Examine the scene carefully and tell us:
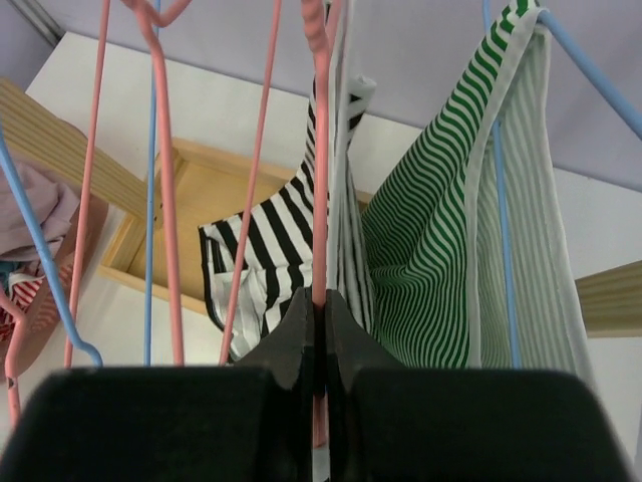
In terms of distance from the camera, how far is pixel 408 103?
1.997 ft

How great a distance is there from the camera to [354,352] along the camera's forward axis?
85 mm

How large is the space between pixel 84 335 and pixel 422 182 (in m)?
0.534

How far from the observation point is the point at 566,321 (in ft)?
0.579

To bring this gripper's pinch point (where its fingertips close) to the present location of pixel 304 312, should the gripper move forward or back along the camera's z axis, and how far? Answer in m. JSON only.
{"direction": "back", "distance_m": 0.037}

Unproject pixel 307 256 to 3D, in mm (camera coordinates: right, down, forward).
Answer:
(-25, 16, 557)

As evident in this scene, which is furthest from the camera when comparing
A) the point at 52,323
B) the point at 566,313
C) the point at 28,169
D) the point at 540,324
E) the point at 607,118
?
the point at 28,169

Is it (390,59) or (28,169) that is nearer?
(390,59)

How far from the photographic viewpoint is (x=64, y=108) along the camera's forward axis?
70.1 cm

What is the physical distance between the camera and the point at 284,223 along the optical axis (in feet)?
1.929

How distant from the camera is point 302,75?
2.089ft

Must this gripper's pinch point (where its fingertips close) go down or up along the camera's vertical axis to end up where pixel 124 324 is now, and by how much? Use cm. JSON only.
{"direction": "down", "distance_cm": 9.8}

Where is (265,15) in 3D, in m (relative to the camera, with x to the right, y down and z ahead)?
(-0.083, -0.318, 0.539)

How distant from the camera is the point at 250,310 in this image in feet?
1.722

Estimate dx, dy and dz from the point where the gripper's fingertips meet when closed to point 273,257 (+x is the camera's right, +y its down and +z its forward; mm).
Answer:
(-74, -2, 426)

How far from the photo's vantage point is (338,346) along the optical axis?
88mm

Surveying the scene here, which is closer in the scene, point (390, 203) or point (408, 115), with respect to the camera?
point (390, 203)

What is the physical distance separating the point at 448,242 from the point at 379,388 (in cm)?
29.6

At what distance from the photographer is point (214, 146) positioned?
662 millimetres

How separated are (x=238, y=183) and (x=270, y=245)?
0.125 meters

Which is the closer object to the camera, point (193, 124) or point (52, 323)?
point (52, 323)

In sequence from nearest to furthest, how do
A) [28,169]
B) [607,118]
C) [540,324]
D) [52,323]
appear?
[540,324] → [607,118] → [52,323] → [28,169]

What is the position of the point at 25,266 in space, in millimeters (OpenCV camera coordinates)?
(-418, 30, 541)

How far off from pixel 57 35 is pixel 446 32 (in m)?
0.750

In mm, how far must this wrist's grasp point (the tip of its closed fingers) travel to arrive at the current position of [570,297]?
115

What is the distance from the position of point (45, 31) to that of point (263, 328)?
731 mm

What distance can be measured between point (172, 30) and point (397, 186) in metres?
0.511
